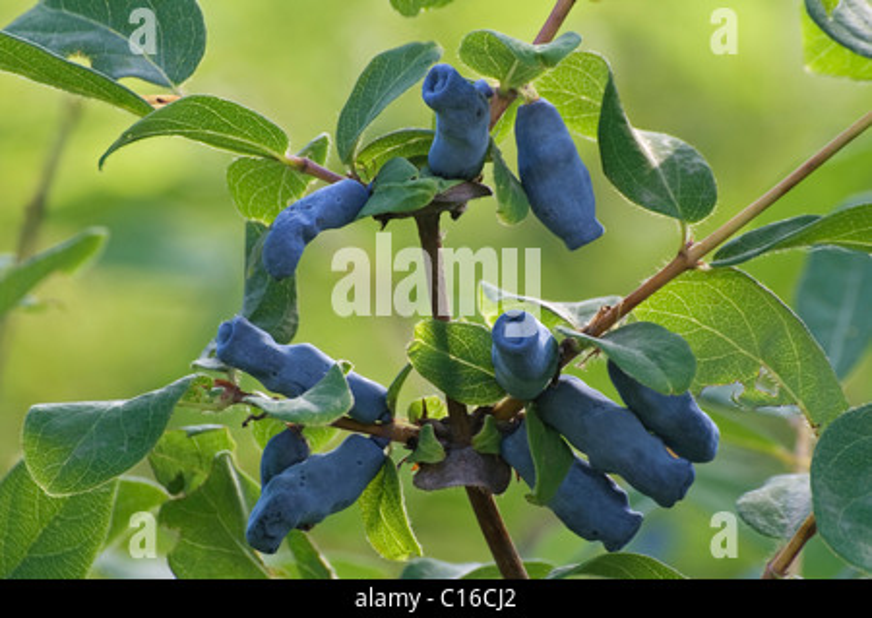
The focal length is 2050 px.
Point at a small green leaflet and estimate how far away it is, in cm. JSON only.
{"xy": [747, 341], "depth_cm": 31.7}
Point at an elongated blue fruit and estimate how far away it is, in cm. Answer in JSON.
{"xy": [293, 367], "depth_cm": 29.4}
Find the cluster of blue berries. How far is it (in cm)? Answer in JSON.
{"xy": [599, 434], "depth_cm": 29.1}
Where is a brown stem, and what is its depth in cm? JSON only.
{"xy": [462, 415], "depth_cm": 30.4}
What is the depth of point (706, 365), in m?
0.32
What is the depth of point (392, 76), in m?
0.31
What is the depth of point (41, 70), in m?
0.31
